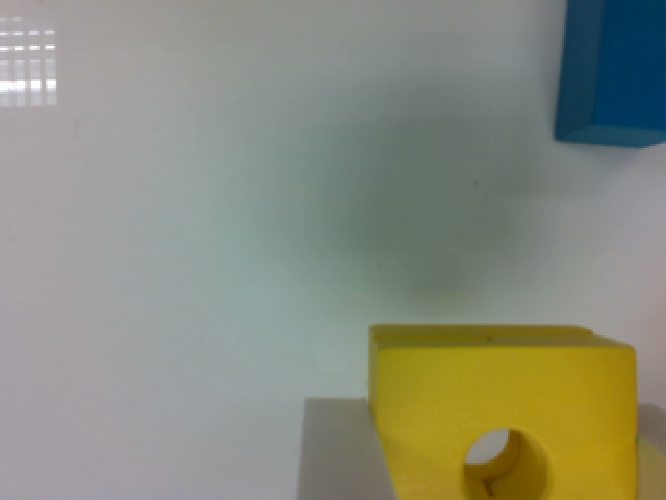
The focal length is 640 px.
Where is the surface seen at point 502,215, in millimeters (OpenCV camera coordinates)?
(54, -11, 206)

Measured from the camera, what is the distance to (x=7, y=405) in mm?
208

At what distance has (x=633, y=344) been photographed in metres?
0.209

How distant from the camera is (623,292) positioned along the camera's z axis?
20.8 cm

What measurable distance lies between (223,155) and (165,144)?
19 millimetres

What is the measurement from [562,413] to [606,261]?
0.107m

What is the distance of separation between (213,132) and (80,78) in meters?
0.045

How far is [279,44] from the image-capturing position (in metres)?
0.203

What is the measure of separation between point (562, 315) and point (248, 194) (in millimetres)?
109

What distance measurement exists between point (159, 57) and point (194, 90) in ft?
0.049

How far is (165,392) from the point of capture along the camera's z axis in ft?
0.683

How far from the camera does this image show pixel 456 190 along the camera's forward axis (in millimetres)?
206

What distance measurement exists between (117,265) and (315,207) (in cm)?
6.6

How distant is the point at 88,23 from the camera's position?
0.202 metres

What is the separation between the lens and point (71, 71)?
0.203 meters

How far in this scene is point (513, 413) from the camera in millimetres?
114

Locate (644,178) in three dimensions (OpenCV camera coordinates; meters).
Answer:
(0.099, -0.023, 0.206)

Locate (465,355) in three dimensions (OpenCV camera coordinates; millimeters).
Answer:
(23, 19, 114)
